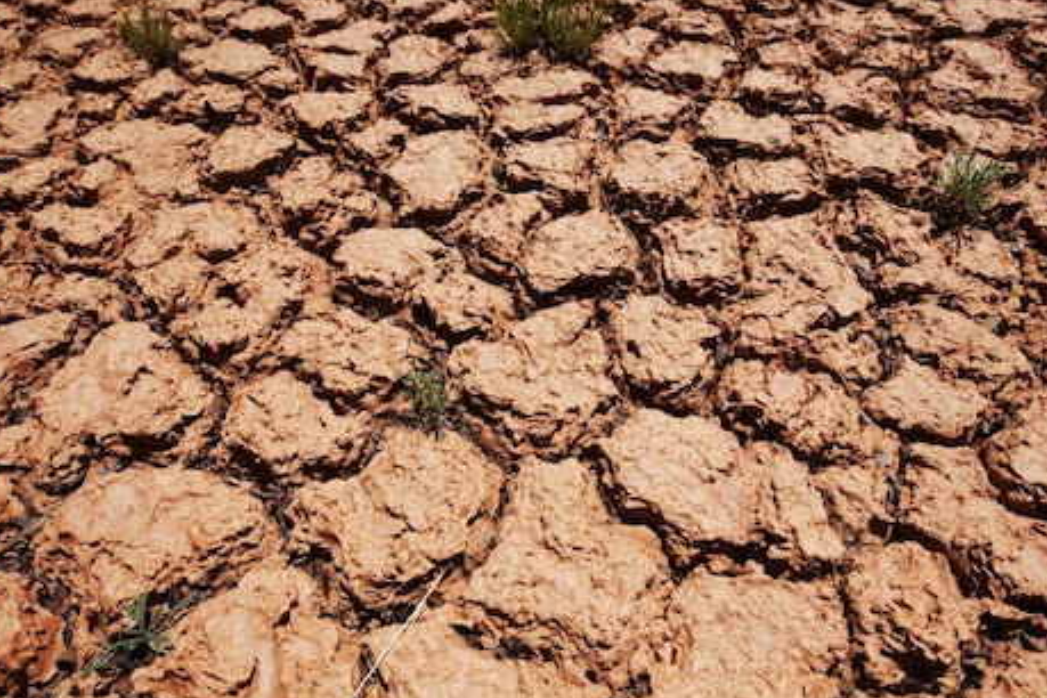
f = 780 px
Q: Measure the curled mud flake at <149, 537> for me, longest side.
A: That's around 0.140 m.
